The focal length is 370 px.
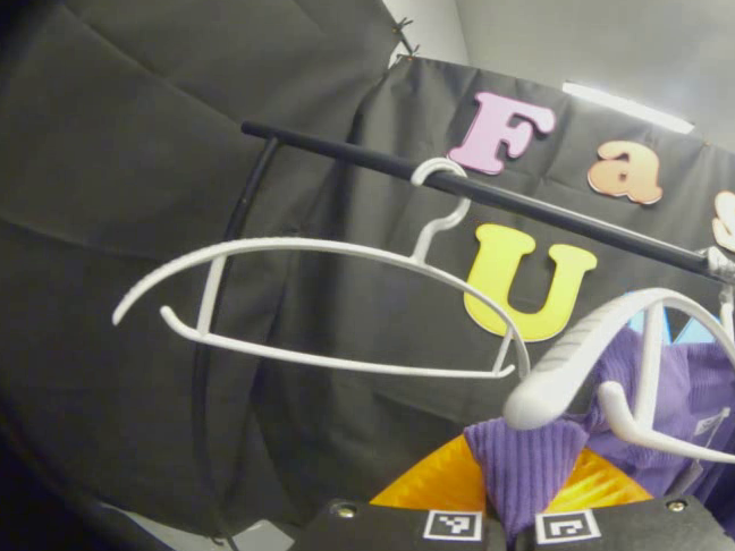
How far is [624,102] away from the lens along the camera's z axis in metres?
2.148

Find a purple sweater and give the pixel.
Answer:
[727, 391]

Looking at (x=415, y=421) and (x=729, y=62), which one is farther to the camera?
(x=729, y=62)

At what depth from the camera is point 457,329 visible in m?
0.902

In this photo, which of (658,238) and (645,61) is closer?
(658,238)

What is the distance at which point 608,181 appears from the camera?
889 mm

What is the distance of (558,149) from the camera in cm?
95.0

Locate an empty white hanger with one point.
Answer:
[319,301]

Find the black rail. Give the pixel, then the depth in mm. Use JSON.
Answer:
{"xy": [568, 221], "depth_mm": 226}

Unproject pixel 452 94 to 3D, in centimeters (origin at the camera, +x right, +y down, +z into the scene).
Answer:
(24.8, -70.2, 107.7)

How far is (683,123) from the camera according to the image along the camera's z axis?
6.311 ft

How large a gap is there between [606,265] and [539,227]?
0.231 meters

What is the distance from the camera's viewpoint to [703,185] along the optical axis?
2.578ft

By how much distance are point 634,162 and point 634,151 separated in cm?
5.4

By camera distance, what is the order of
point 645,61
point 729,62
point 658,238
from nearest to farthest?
point 658,238
point 729,62
point 645,61

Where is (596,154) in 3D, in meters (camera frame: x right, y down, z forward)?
(0.702, -0.437, 0.914)

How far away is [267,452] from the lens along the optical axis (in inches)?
38.91

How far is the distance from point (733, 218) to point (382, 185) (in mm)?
1200

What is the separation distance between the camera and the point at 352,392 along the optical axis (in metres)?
0.930

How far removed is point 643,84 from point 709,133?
87.6 cm
